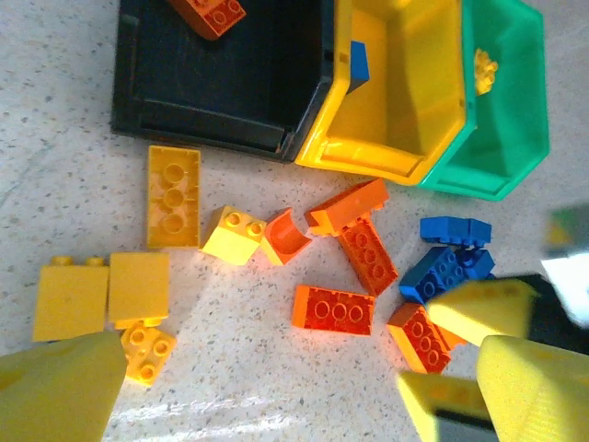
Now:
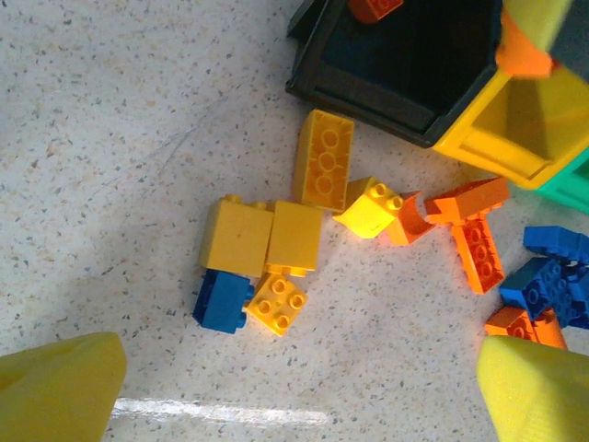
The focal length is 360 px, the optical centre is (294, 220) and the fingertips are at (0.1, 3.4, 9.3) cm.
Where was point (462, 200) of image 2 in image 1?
[335, 210]
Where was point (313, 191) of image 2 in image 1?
[161, 233]
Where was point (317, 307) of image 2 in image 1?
[193, 345]
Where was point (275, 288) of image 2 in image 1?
[134, 340]
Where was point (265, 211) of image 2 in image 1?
[99, 267]
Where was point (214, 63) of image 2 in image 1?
[31, 109]
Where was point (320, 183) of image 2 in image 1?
[169, 222]
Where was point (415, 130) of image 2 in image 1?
[268, 148]
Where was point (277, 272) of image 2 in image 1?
[126, 326]
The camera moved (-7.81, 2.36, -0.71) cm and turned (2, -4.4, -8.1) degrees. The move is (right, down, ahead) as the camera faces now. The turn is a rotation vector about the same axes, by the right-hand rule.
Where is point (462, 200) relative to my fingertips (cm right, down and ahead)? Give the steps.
In image 1: (335, 210)
Lens distortion: small
With the camera's turn undone = (335, 210) rotated by (-2, 4.4, 8.1) degrees = (363, 230)
Parallax in x = 363 − 462 = -99 px
Pixels from centre = 363 − 294 = 69 px
Depth = (focal length × move right − pixels from centre × move ahead) ÷ parallax = (360 × (-7.81) − 69 × (-0.71)) ÷ (-99) = (-2811.6 − (-48.99)) ÷ (-99) = -2762.61 ÷ (-99) = 27.9 cm
Right of the camera = (x − centre x) × depth ÷ focal length = (462 − 294) × 27.9 ÷ 360 = 13.0 cm
Down from the camera = (y − centre y) × depth ÷ focal length = (200 − 220) × 27.9 ÷ 360 = -1.6 cm
From the fingertips = (right, down, depth) − fingertips = (13.0, -1.6, 27.9) − (0.1, 3.4, 9.3) = (12.9, -5.0, 18.6) cm
Would the fingertips close on that exact spot? no
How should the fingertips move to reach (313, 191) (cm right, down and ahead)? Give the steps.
In image 1: (161, 233)
Lens distortion: small
With the camera's turn undone = (161, 233) rotated by (-2, 4.4, 8.1) degrees = (190, 229)
Parallax in x = 190 − 313 = -123 px
Pixels from centre = 190 − 294 = -104 px
Depth = (focal length × move right − pixels from centre × move ahead) ÷ parallax = (360 × (-7.81) − (-104) × (-0.71)) ÷ (-123) = (-2811.6 − 73.84) ÷ (-123) = -2885.44 ÷ (-123) = 23.5 cm
Right of the camera = (x − centre x) × depth ÷ focal length = (313 − 294) × 23.5 ÷ 360 = 1.2 cm
Down from the camera = (y − centre y) × depth ÷ focal length = (191 − 220) × 23.5 ÷ 360 = -1.9 cm
From the fingertips = (right, down, depth) − fingertips = (1.2, -1.9, 23.5) − (0.1, 3.4, 9.3) = (1.1, -5.3, 14.2) cm
Would the fingertips close on that exact spot? no
